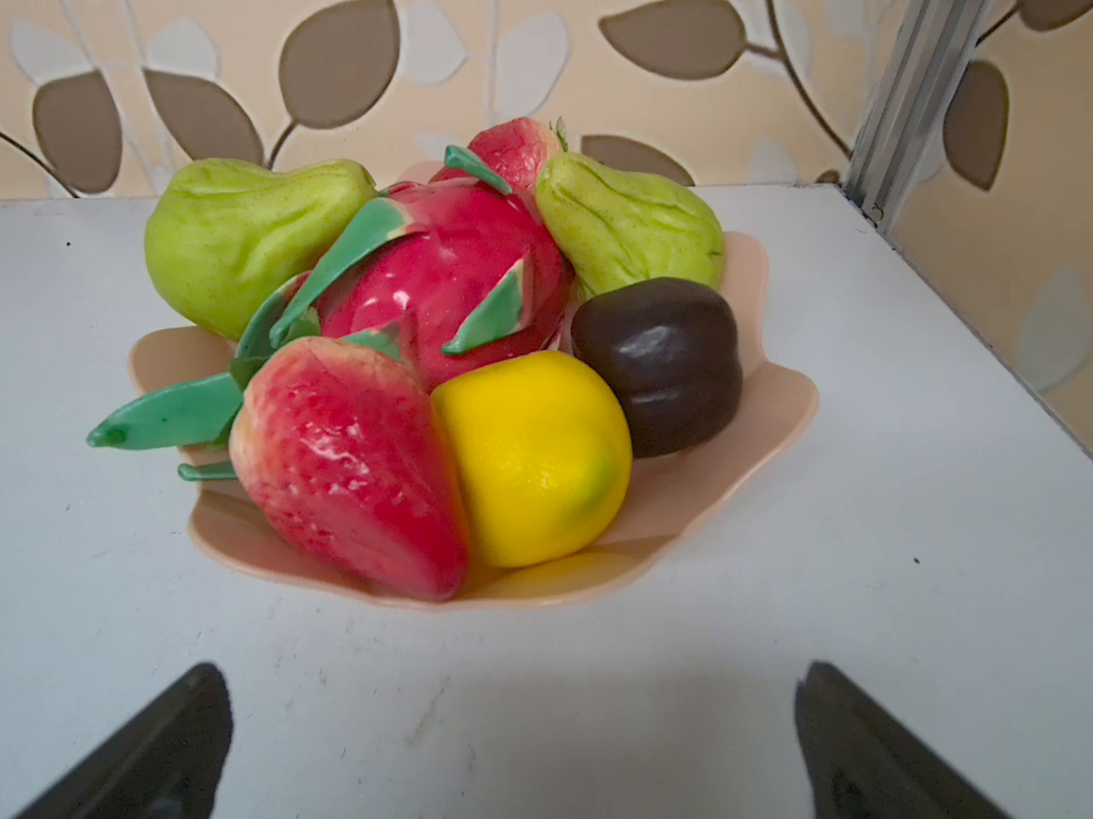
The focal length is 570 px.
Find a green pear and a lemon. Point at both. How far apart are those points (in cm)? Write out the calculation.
Green pear: at (239, 229), depth ~ 20.4 cm
Lemon: at (534, 420), depth ~ 16.1 cm
Offset across the image ~ 11.9 cm
Depth offset = 20.4 - 16.1 = 4.3 cm
Straight-line distance = sqrt(offset across the image**2 + depth offset**2) = sqrt(11.9**2 + 4.3**2) = 12.7 cm
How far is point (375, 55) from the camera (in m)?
0.433
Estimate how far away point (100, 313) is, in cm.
34.3
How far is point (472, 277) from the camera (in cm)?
20.2
